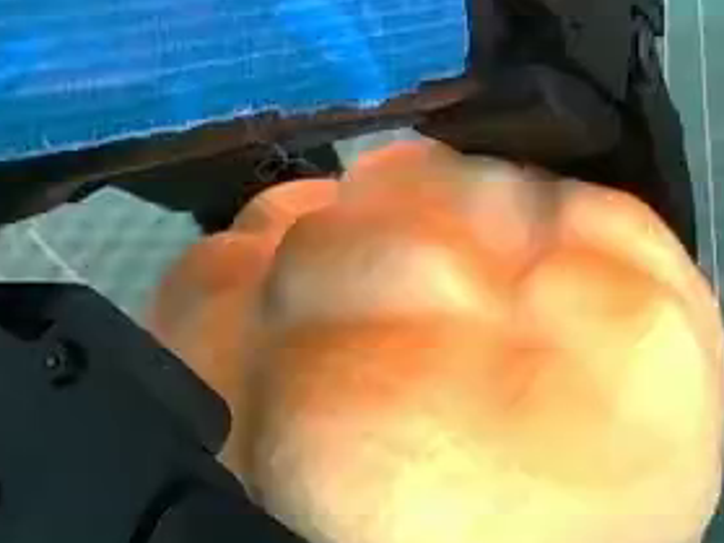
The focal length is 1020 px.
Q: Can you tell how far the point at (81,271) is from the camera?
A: 9.5 inches
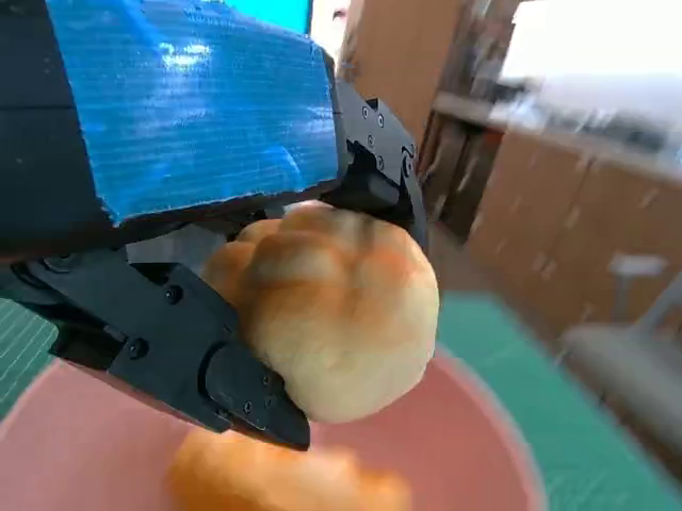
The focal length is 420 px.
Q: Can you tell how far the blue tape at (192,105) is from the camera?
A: 2.4 inches
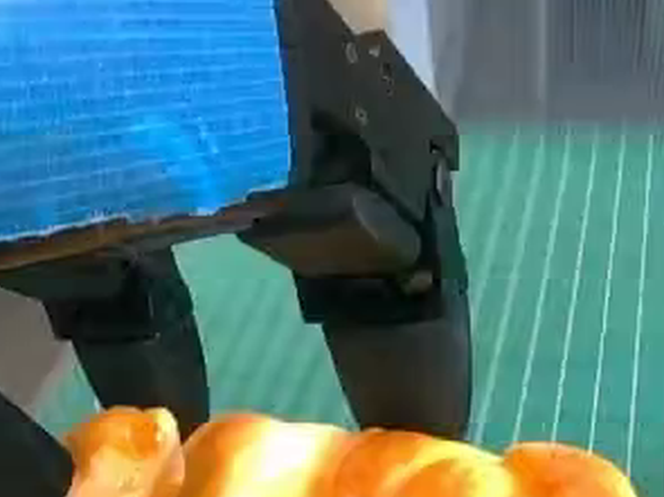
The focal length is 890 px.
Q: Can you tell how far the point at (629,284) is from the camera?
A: 11.6 inches
